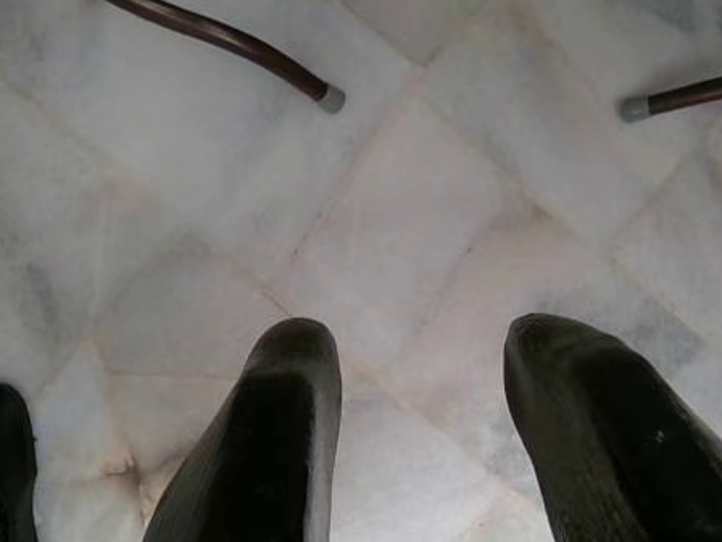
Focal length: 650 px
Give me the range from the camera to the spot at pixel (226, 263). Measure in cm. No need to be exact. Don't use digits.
Sixty-eight centimetres.

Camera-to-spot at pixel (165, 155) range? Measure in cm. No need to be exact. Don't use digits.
Sixty-nine centimetres.

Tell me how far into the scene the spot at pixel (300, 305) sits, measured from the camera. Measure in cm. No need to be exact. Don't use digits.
Sixty-seven centimetres.

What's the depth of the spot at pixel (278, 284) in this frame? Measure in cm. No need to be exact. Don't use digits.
Sixty-eight centimetres.

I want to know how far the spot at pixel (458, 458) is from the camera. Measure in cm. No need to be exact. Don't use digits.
Sixty-six centimetres.

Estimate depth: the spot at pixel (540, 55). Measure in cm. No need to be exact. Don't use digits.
Seventy-five centimetres.

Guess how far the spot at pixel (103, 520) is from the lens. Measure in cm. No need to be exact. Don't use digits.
Sixty-two centimetres.

